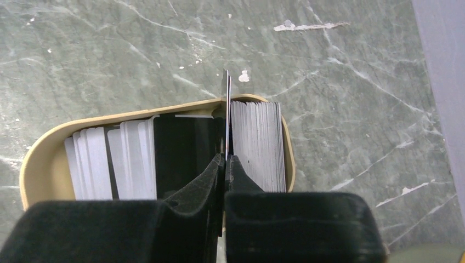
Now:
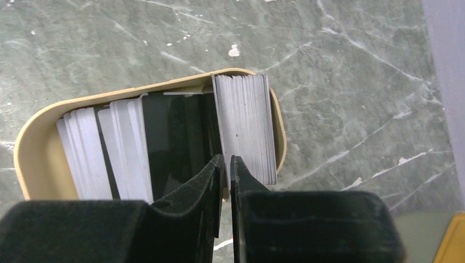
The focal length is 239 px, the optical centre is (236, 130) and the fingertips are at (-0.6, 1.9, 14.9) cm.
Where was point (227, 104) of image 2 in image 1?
[240, 130]
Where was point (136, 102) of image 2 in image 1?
[147, 123]
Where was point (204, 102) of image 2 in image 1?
[214, 125]
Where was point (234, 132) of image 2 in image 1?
[246, 159]
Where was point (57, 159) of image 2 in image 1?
[61, 178]
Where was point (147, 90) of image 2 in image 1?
[159, 112]
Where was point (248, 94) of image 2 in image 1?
[260, 121]
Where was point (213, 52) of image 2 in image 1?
[224, 77]
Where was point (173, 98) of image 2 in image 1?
[184, 121]
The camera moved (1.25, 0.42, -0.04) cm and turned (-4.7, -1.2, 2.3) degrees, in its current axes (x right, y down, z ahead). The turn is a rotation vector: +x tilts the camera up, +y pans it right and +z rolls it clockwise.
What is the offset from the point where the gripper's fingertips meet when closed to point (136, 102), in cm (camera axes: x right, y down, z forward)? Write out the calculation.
Same point in image 1: (147, 123)
Lens distortion: small
With the camera's turn undone = (147, 123) rotated by (4.7, 1.2, -2.3) degrees = (152, 107)
Parallax in x = 152 - 136 = 16 px
Pixels from centre = 152 - 236 = -84 px
Depth = (focal length * move right - pixels from centre * move ahead) / parallax = (239 * 1.25 - (-84) * (-0.04)) / 16 = (298.75 - 3.36) / 16 = 295.39 / 16 = 18.5 cm
Right of the camera = (x - centre x) * depth / focal length = (136 - 236) * 18.5 / 239 = -7.7 cm
Down from the camera = (y - centre y) * depth / focal length = (102 - 130) * 18.5 / 239 = -2.2 cm
Offset = (right, down, depth) - fingertips = (-7.7, -2.2, 18.5) - (-0.6, 1.9, 14.9) = (-7.1, -4.1, 3.6) cm
Between the fingers? no
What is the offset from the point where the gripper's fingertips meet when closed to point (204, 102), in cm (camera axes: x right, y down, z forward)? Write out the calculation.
Same point in image 1: (214, 125)
Lens distortion: small, but there's too little parallax to triangulate reliably
Depth ~ 21.2 cm
Right of the camera = (x - centre x) * depth / focal length = (204 - 236) * 21.2 / 239 = -2.8 cm
Down from the camera = (y - centre y) * depth / focal length = (102 - 130) * 21.2 / 239 = -2.5 cm
Offset = (right, down, depth) - fingertips = (-2.8, -2.5, 21.2) - (-0.6, 1.9, 14.9) = (-2.2, -4.4, 6.3) cm
Between the fingers? no
